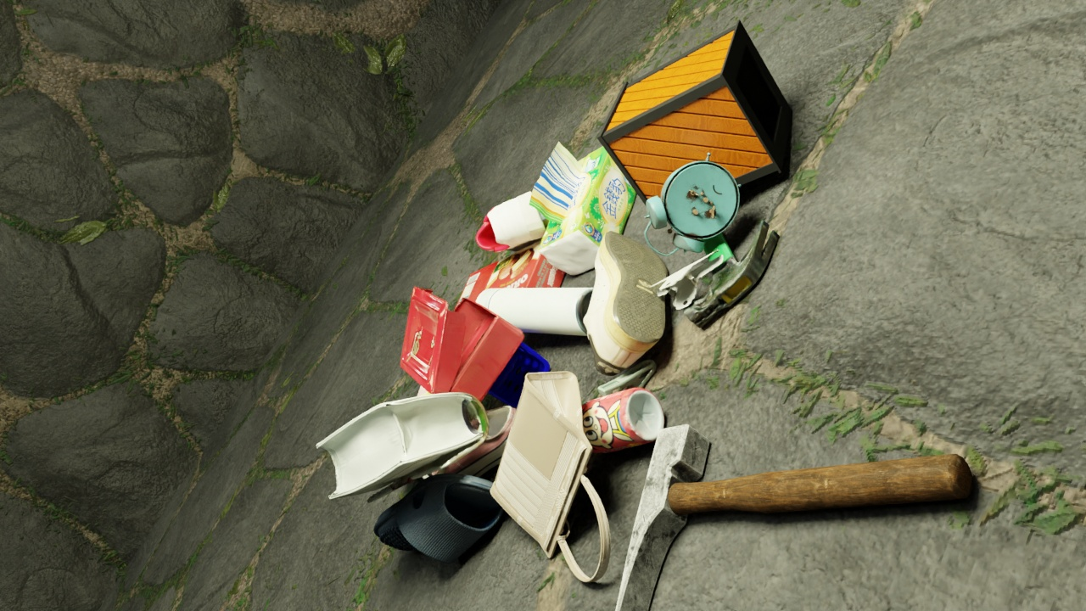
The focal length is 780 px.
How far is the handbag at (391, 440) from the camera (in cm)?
99.0
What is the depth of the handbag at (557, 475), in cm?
82.5
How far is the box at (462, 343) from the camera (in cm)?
106.3
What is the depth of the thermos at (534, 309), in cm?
111.4
